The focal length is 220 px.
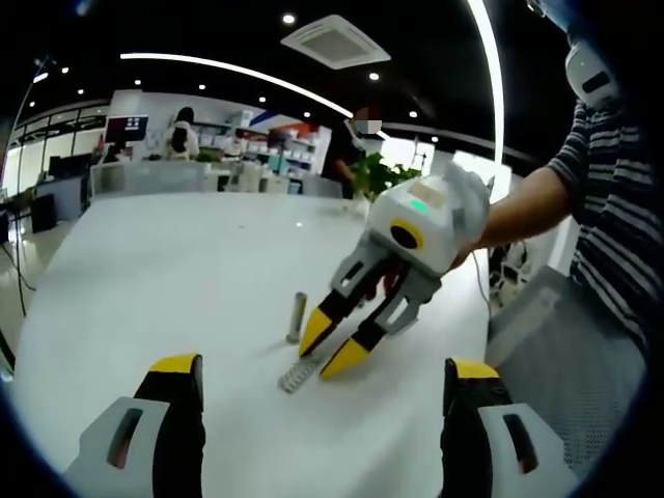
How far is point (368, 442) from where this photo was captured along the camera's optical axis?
125mm

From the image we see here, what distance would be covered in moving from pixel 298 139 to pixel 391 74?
3035mm

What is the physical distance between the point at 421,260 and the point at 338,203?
1.264m

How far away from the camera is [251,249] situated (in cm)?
42.5

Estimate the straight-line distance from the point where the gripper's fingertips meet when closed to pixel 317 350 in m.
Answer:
0.112

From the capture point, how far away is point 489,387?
0.061 m

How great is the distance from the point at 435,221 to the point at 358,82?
14.811ft

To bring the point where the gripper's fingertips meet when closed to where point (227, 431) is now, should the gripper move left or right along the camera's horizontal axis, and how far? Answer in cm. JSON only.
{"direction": "left", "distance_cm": 7.7}

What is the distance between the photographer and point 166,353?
15.2 centimetres

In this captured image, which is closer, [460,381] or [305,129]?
[460,381]

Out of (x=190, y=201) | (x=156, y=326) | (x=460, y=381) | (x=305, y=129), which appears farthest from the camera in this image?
(x=305, y=129)

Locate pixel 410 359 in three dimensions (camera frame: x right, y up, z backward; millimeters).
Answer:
(97, -120, -226)

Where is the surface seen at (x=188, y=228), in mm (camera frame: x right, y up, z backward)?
(-342, 70, -458)

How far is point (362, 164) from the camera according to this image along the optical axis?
0.939 metres

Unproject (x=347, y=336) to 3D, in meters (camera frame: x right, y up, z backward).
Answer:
(0.023, -0.095, -0.250)

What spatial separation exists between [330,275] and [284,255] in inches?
4.13

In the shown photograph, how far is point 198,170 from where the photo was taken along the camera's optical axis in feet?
3.059

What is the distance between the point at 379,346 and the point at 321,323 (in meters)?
0.102

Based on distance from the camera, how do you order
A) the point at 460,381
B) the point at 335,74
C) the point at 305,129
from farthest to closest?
the point at 305,129
the point at 335,74
the point at 460,381

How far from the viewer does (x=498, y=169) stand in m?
3.389

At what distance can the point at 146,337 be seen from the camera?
0.156m

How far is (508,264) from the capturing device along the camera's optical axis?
2.503 m

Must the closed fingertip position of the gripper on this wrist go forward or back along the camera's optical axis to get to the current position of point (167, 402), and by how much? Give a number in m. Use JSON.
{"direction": "back", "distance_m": 0.064}

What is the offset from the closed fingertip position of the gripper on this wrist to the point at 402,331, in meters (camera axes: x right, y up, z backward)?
(0.058, -0.003, -0.053)

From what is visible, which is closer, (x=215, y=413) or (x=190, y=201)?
(x=215, y=413)

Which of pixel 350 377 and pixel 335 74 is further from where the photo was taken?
pixel 335 74

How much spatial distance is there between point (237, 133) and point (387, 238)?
5272mm
